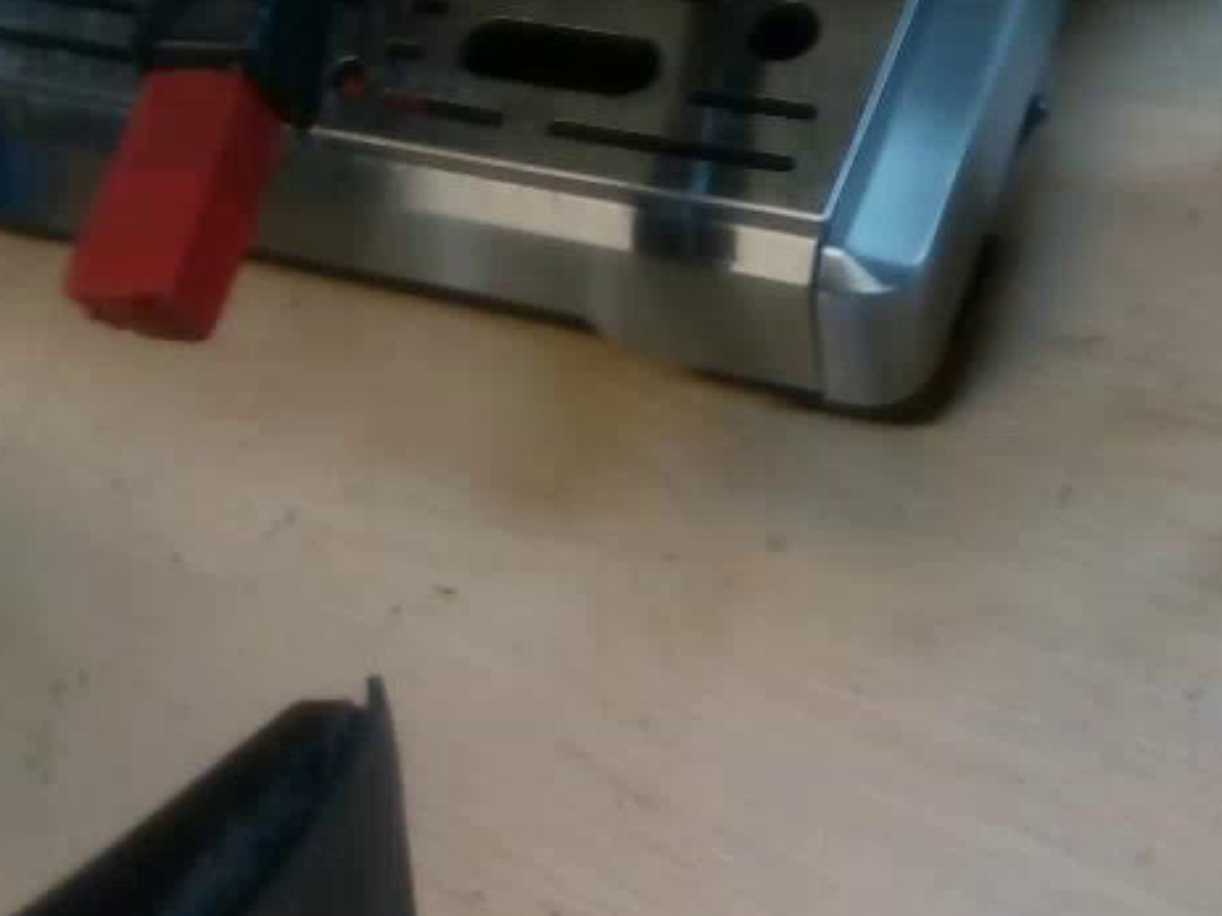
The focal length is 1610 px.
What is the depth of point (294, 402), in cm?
44.7
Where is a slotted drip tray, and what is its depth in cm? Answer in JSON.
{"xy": [611, 17], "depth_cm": 41.4}
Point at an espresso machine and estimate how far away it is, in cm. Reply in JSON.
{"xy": [682, 83], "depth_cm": 39.8}
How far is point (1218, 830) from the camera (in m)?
0.345
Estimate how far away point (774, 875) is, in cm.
35.9
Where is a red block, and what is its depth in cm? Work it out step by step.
Pixel: (164, 241)
Edges: (129, 324), (235, 71)
Size in the image = sqrt((235 - 129)**2 + (324 - 71)**2) = 274 px
True size ~ 4.9 cm
Depth = focal length * true size / size in the image = 1610 * 4.9 / 274 = 28.8 cm
